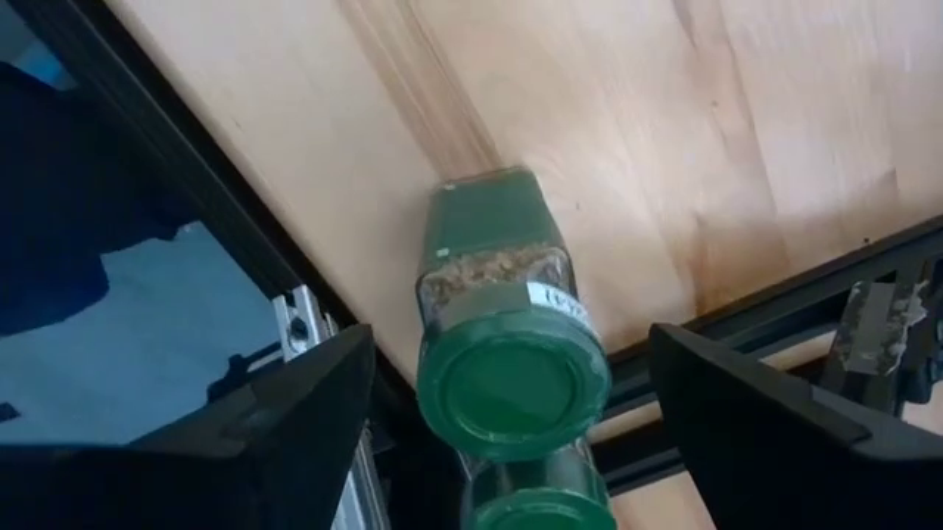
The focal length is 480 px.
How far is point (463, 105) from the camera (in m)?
0.184
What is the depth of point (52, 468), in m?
0.035
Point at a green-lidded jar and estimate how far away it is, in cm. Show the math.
Location: (512, 384)
Edges: (423, 337), (576, 300)
Size in pixels = √((576 - 423)² + (337 - 300)²) = 157 px
Real size ≈ 3.8 cm
Distance = focal length × real size / size in pixels = 480 × 3.8 / 157 = 11.6 cm
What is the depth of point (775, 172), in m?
0.199
